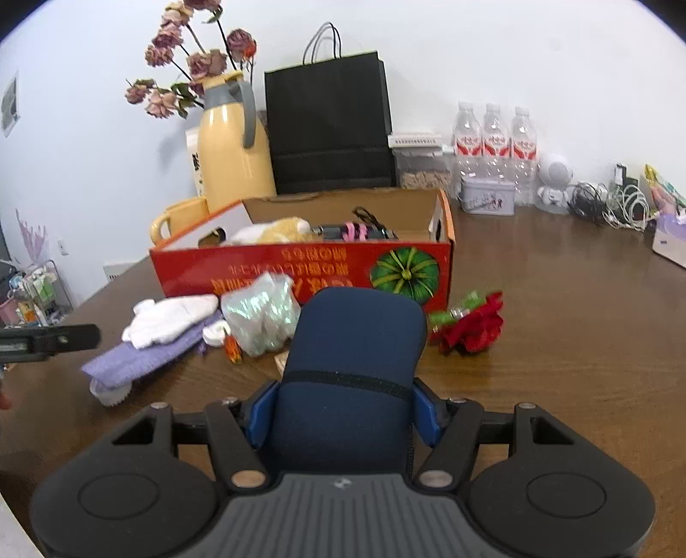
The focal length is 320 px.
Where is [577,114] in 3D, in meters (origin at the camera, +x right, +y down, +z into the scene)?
(0.528, -0.441, 0.470)

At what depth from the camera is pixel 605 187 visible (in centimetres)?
52.5

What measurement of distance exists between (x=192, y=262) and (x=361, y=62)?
0.479 meters

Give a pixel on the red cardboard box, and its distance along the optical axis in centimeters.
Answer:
(300,266), 27.8 centimeters

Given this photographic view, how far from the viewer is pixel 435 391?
20.4cm

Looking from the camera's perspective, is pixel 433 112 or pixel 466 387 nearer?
pixel 466 387

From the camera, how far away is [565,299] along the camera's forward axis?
278 mm

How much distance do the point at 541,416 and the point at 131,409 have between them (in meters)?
0.267

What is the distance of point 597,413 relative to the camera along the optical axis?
15.8 cm

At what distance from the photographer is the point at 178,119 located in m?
0.705

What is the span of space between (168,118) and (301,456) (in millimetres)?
995

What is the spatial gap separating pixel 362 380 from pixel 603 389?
197mm

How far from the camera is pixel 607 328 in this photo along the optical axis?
0.750 ft

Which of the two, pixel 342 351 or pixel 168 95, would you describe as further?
pixel 168 95

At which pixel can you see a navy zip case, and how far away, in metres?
(356,344), 0.121 metres

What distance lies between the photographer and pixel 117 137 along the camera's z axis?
2.502 feet

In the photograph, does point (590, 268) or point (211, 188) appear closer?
point (590, 268)

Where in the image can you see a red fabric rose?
[472,326]

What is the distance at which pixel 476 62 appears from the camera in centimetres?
48.7

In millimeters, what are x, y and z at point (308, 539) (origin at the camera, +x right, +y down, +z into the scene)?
(-5, 36, 40)
